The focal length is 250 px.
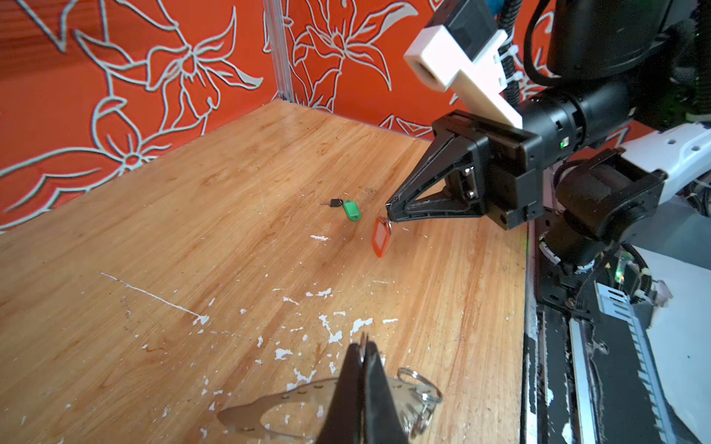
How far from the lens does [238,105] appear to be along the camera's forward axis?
703 mm

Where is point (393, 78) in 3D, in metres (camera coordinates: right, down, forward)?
(0.092, -0.346, 0.676)

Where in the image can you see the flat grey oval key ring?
(242, 417)

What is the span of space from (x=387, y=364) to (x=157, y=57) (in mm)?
673

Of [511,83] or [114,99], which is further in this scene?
[114,99]

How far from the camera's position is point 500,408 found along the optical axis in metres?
0.248

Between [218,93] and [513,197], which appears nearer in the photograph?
[513,197]

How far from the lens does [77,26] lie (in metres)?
0.399

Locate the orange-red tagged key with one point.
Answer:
(381,240)

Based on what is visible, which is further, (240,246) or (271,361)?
(240,246)

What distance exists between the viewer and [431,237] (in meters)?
0.402

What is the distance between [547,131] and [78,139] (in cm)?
68.9

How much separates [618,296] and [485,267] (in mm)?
175

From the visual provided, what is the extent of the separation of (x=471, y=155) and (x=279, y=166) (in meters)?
0.428

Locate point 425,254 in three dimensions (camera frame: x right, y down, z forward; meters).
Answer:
(0.099, 0.056, 0.377)

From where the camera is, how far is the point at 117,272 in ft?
1.102

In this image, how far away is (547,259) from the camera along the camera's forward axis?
371 millimetres

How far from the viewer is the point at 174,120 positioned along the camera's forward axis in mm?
566

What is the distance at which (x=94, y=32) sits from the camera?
1.371 feet
